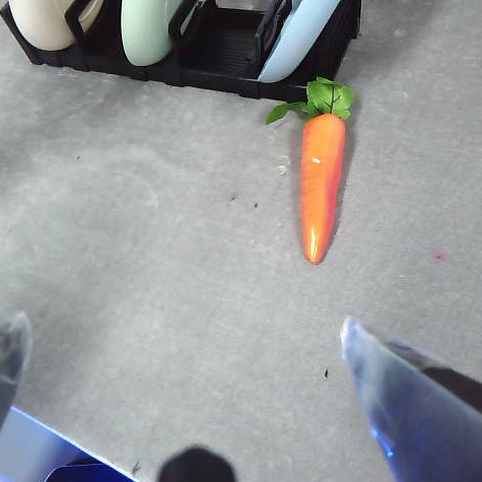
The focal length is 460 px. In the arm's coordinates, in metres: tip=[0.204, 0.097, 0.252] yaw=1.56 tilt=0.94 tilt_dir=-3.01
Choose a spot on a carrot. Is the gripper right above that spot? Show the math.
Carrot: at (327, 107)
Going straight down, the gripper lands at: (250, 449)
Error right in the picture ~ 0.095 m
Error up in the picture ~ 0.289 m
Picture right, in the arm's axes = (cos(yaw), sin(yaw)) = (cos(1.56), sin(1.56)) = (0.011, 1.000)
Picture up, in the arm's axes = (-sin(yaw), cos(yaw)) = (-1.000, 0.011)
Move = error right * picture right + error up * picture up = 0.095 * (0.011, 1.000) + 0.289 * (-1.000, 0.011) = (-0.288, 0.098) m
New position = tip + move = (0.204, 0.097) + (-0.288, 0.098) = (-0.084, 0.195) m
Length of the move = sqrt((-0.288)**2 + 0.098**2) = 0.304 m
Lined up (within 0.02 m)? 0.304 >= 0.02, so no
